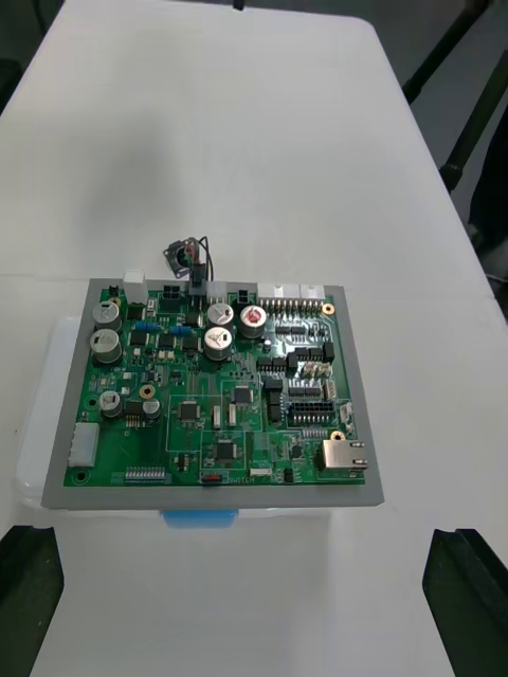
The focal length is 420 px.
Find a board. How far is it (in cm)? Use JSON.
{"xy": [279, 417], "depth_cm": 25.9}
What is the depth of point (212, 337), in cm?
27.0
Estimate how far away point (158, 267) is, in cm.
50.9
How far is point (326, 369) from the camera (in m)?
0.279
